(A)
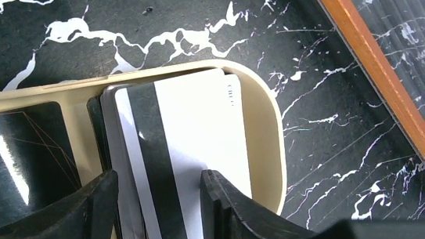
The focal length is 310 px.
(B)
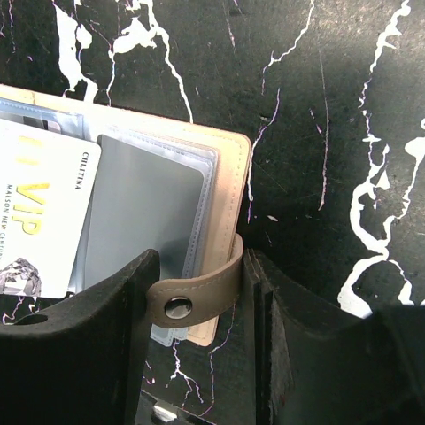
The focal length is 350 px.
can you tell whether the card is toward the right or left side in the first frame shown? left
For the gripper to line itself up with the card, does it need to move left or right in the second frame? left
